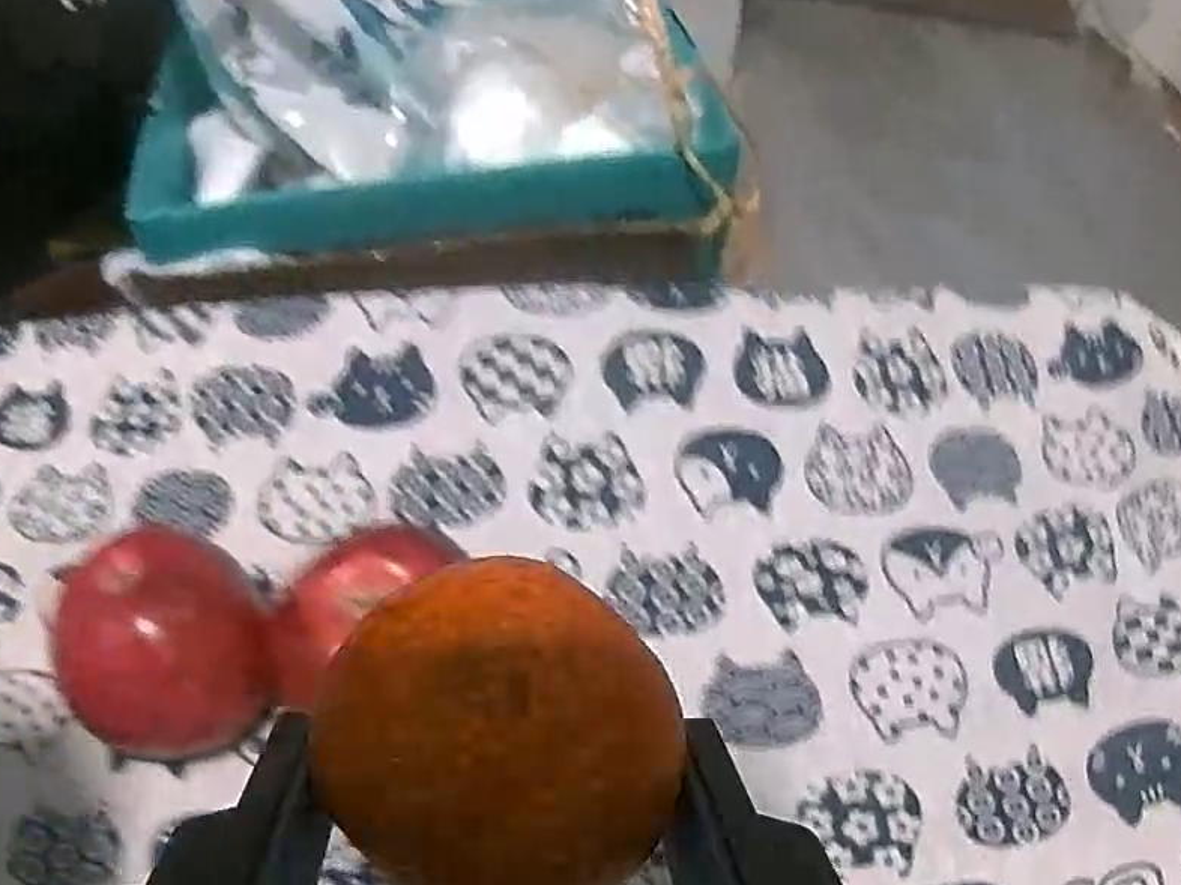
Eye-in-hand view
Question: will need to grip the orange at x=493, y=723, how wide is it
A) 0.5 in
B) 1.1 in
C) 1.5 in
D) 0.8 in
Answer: C) 1.5 in

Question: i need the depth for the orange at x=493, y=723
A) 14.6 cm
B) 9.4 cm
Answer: B) 9.4 cm

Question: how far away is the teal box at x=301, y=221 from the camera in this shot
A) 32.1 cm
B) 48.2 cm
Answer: B) 48.2 cm

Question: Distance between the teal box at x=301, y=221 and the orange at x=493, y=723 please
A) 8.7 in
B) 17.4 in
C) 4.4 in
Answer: B) 17.4 in

